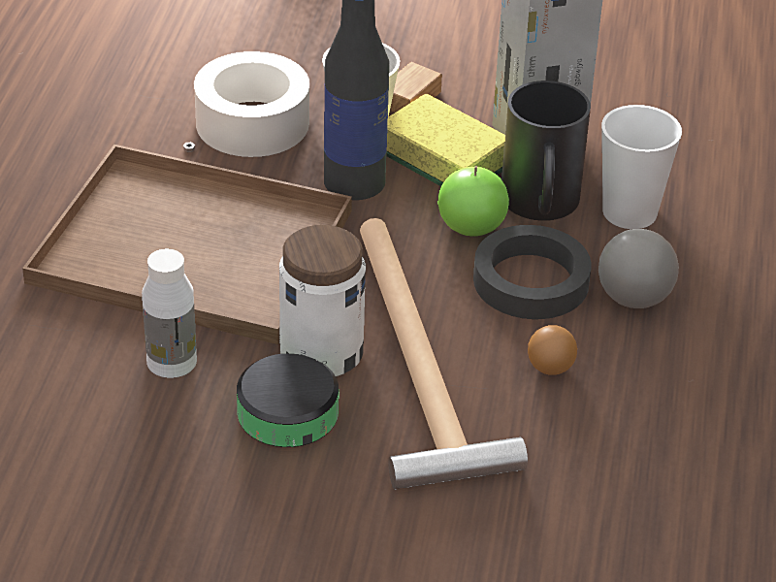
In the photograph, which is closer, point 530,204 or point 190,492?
point 190,492

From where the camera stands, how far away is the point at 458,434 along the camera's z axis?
157.7cm

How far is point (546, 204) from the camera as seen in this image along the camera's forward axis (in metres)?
1.78

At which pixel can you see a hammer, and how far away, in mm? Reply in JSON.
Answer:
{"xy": [430, 387], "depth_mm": 1617}

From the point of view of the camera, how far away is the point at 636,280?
1.69 metres

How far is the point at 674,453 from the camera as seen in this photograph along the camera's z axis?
160.1 centimetres

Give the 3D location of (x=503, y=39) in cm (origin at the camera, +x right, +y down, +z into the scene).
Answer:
(11.2, -24.4, 186.6)

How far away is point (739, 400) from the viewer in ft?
5.42

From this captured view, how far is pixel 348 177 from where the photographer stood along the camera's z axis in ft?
6.01

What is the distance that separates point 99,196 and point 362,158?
25.4cm

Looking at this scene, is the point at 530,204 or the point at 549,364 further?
the point at 530,204

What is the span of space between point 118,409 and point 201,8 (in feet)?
2.07

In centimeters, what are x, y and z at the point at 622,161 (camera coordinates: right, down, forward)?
(21.5, -11.9, 177.2)

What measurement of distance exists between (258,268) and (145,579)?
37.9 centimetres

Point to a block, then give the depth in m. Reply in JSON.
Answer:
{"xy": [414, 85], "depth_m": 1.958}

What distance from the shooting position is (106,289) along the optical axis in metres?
1.71

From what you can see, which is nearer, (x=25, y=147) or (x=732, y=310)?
(x=732, y=310)

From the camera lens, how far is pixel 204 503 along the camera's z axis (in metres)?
1.54

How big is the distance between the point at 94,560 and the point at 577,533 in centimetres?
38.0
